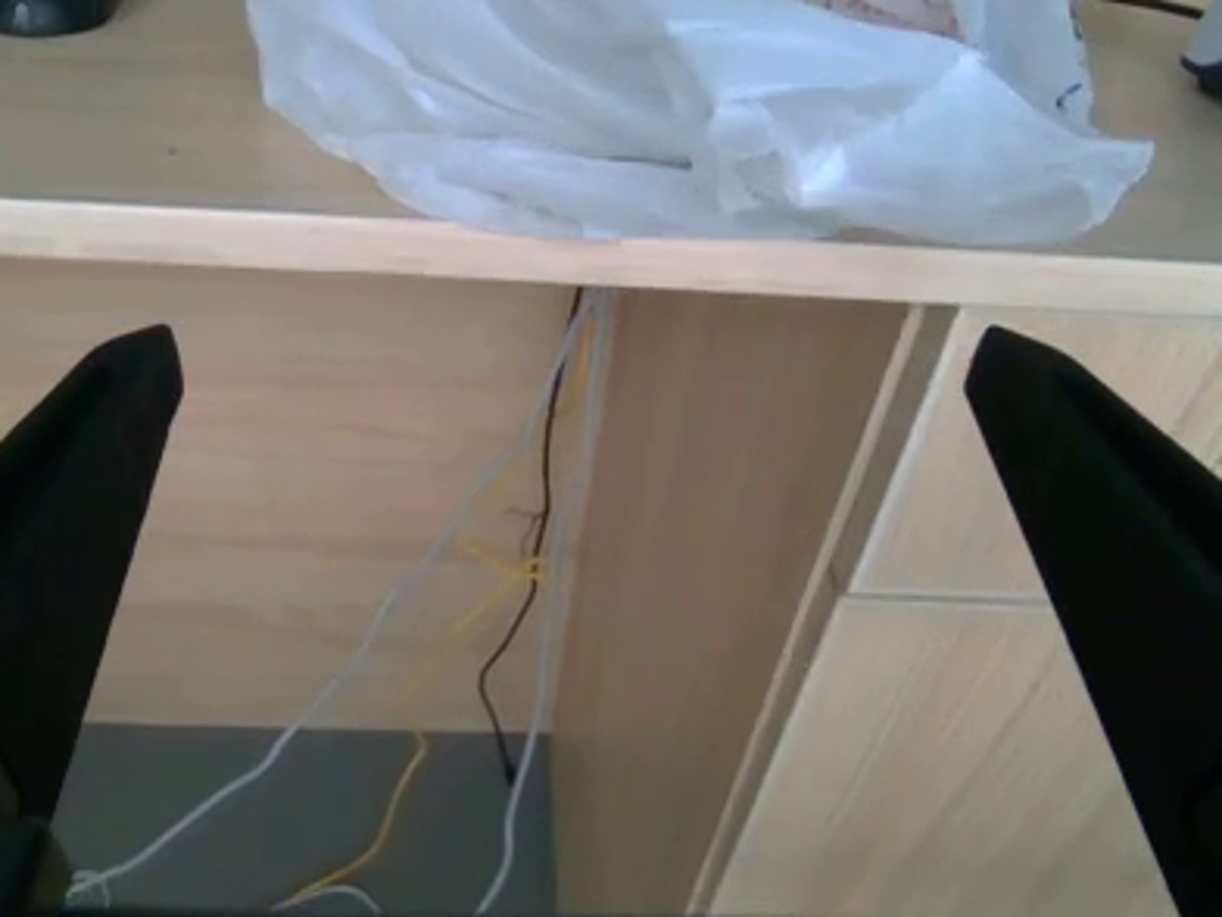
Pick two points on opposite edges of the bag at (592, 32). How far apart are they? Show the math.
Actual span: about 27.9 cm
Endpoints: (250, 32), (1077, 32)
Apparent span = 1077 - 250 = 827 px
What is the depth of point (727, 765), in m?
0.53
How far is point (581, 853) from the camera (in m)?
0.94
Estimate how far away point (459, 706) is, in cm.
113.5
